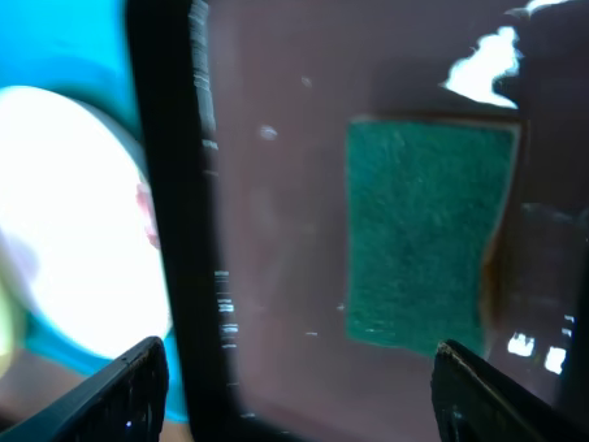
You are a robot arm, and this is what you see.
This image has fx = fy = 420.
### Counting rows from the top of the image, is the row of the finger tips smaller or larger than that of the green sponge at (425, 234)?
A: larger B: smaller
A

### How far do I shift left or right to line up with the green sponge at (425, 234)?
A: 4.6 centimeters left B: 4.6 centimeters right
B

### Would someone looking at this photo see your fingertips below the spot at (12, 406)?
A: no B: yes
A

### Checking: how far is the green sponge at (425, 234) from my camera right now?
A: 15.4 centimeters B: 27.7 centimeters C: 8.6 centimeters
A

